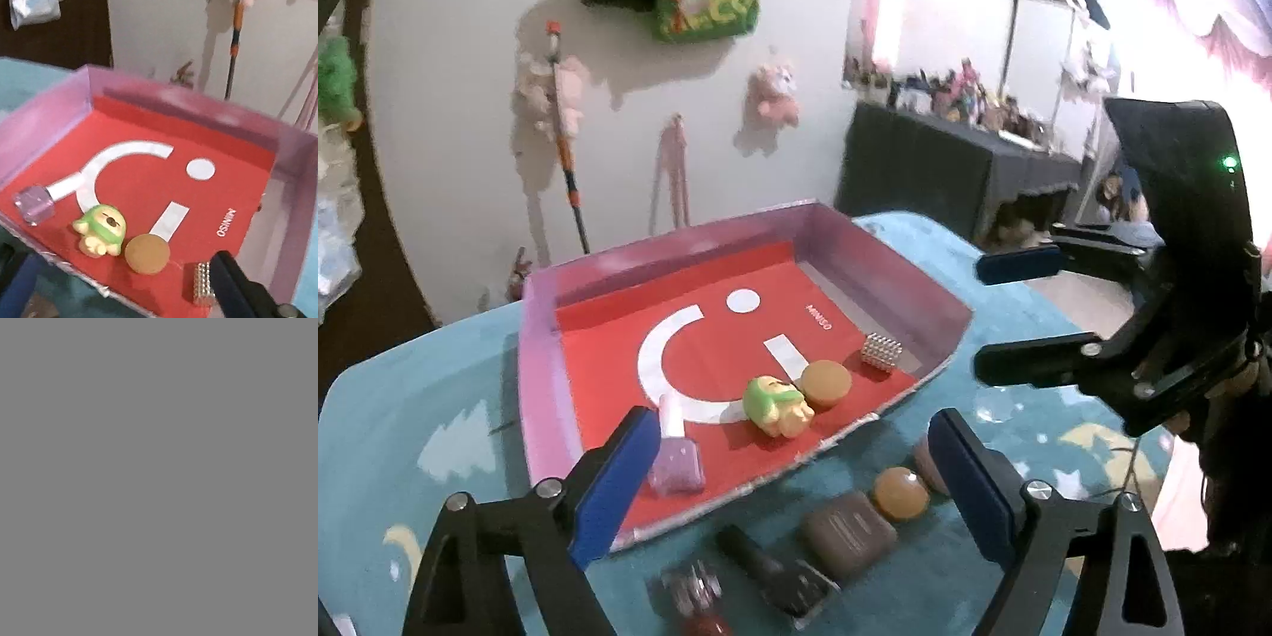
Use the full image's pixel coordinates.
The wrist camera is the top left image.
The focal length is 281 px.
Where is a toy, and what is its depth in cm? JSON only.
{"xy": [101, 224], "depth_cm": 23.0}
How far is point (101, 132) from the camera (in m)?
0.367
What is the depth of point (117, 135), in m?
0.362
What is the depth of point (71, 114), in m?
0.377
